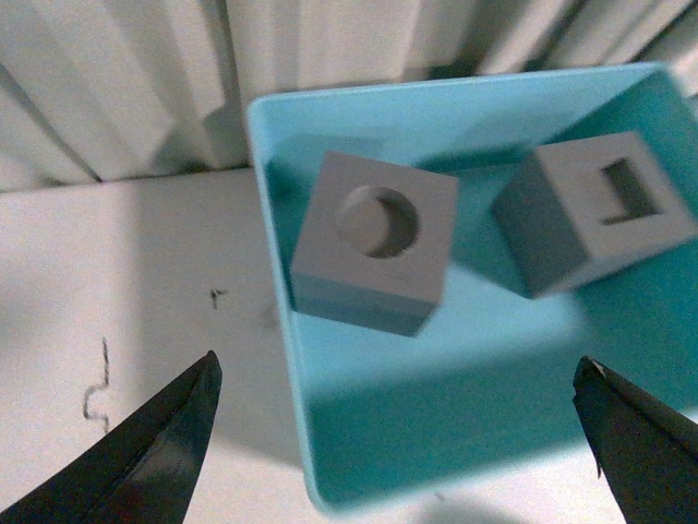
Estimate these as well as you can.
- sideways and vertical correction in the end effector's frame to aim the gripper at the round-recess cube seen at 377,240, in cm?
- To center the round-recess cube seen at 377,240 on the tool axis, the gripper moves 1 centimetre right and 5 centimetres down.
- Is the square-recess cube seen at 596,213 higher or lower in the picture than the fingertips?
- The square-recess cube seen at 596,213 is higher in the picture.
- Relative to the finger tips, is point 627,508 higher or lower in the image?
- In the image, point 627,508 appears lower than the finger tips.
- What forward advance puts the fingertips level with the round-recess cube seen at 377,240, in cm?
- The approach-axis offset between the TCP and the round-recess cube seen at 377,240 is 16 centimetres.
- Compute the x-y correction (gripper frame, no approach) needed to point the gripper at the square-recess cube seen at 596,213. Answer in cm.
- In the gripper's own frame, pointing the fingers straight at the square-recess cube seen at 596,213 calls for a shift of 15 centimetres right and 4 centimetres down.
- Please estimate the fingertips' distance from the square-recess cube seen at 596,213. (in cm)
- From the end effector fingertips to the square-recess cube seen at 596,213 it is 24 centimetres.
